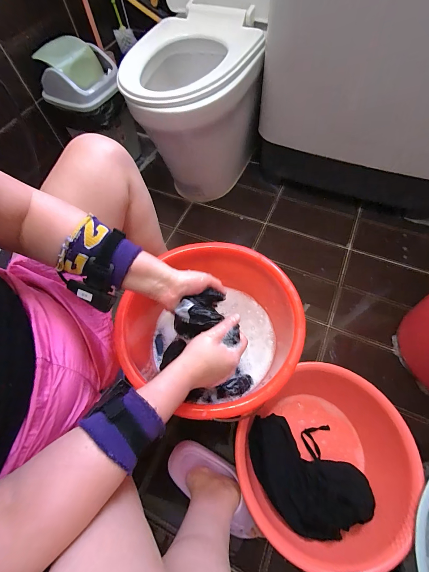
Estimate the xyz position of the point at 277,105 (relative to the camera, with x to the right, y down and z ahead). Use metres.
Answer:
(0.207, -0.590, 0.852)

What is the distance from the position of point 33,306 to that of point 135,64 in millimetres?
895

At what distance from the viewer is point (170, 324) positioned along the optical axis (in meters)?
0.648

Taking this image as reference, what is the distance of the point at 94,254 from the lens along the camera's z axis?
37.0cm

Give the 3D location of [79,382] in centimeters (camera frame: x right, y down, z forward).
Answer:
(-20.1, 14.3, 38.5)

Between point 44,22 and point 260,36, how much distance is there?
2.831 feet

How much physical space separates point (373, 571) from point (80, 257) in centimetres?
70.3

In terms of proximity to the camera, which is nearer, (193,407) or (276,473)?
(193,407)

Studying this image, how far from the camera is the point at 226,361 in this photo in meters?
0.390

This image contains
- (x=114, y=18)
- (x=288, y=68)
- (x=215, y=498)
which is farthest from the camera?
(x=114, y=18)

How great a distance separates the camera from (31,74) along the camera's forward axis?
886 millimetres

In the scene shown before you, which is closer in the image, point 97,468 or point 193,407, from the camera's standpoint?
point 97,468

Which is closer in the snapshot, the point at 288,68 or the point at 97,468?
the point at 97,468

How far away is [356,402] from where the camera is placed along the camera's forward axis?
59.3cm

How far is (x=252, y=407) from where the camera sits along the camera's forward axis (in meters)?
0.424

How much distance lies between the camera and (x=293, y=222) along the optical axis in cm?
104.4

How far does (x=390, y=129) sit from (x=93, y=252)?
0.882 m

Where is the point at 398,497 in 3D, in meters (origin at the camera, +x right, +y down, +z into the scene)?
(0.355, 0.408, 0.501)

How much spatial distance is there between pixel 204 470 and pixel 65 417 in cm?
34.1

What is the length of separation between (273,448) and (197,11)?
4.144 feet

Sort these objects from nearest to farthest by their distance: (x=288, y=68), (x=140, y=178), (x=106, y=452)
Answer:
(x=106, y=452) → (x=140, y=178) → (x=288, y=68)

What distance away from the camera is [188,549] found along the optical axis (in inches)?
12.73

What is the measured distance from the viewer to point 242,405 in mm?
427
